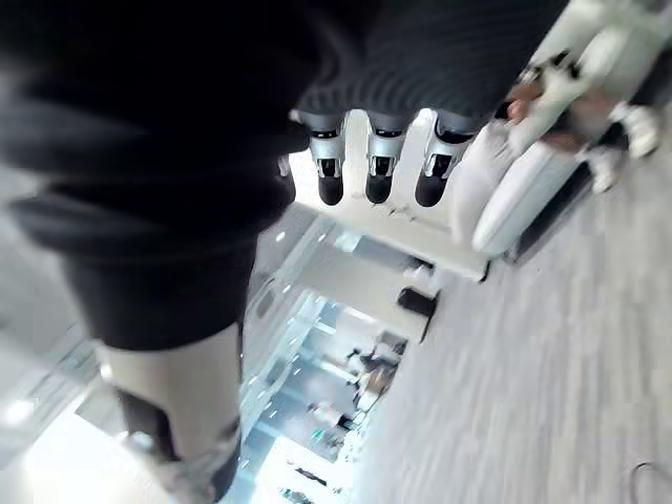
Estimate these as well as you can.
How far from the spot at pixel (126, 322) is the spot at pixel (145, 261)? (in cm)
2.7
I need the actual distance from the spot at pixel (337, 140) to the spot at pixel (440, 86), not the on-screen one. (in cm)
6.4
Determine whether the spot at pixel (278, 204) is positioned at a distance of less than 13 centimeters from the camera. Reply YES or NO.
YES
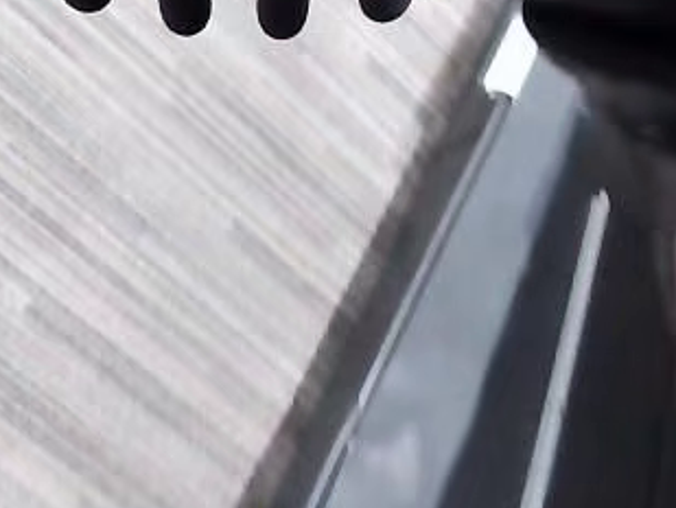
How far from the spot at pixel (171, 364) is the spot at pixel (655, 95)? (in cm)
56.7
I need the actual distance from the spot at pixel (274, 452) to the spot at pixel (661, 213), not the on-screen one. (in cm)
58.5
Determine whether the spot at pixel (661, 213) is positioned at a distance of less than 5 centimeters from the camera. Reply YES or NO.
NO
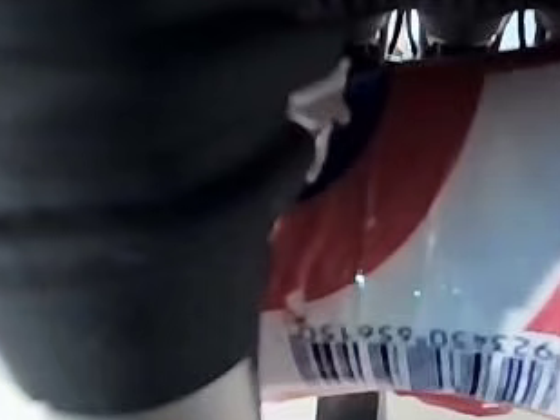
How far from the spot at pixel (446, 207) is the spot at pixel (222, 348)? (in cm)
3.9
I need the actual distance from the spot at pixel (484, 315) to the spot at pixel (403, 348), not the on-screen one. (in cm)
1.3
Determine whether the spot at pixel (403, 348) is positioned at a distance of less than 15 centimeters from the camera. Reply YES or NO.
YES
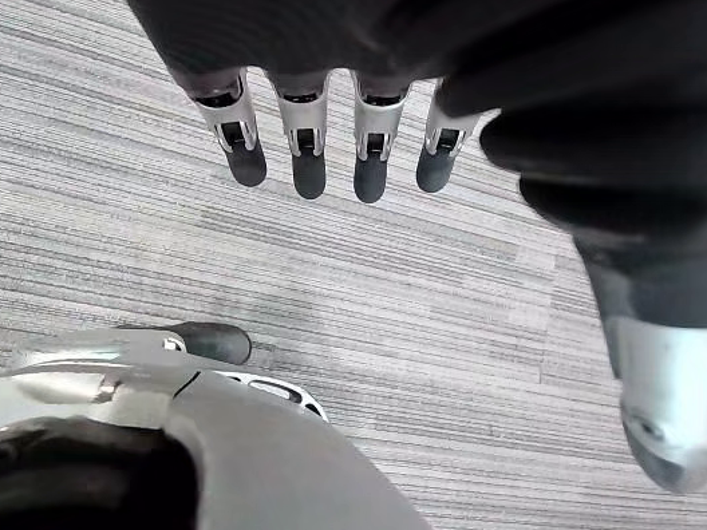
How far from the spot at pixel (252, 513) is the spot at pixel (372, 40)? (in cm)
10.3
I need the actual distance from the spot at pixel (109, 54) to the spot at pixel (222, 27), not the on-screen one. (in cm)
63.5
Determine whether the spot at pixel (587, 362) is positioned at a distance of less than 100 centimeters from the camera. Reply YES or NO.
YES
